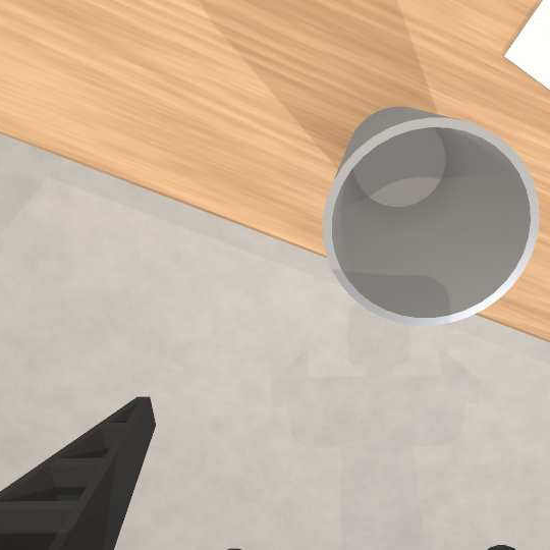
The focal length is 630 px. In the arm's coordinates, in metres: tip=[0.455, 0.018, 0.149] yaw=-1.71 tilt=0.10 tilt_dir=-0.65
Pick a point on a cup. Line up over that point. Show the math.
Cup: at (429, 217)
Spot straight below the gripper: (346, 218)
Error right in the picture ≈ 0.039 m
Error up in the picture ≈ -0.013 m
Picture right, in the arm's axes = (cos(yaw), sin(yaw)) = (cos(-1.71), sin(-1.71)) = (-0.139, -0.990)
Picture up, in the arm's axes = (-sin(yaw), cos(yaw)) = (0.990, -0.139)
Move = error right × picture right + error up × picture up = 0.039 × (-0.139, -0.990) + (-0.013) × (0.990, -0.139) = (-0.018, -0.037) m
New position = tip + move = (0.455, 0.018) + (-0.018, -0.037) = (0.437, -0.019) m
Length of the move = √((-0.018)² + (-0.037)²) = 0.041 m
Lined up before moving (within 0.02 m)? 0.041 ≥ 0.02, so no
